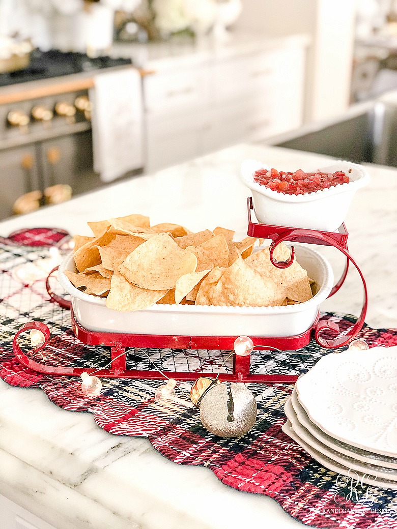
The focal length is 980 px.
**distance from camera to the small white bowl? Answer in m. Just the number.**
1.094

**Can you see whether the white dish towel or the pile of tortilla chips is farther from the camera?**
white dish towel

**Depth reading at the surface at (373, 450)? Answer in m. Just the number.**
0.975

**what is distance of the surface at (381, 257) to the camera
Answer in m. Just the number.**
1.509

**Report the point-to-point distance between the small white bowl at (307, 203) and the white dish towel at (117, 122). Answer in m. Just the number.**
1.946

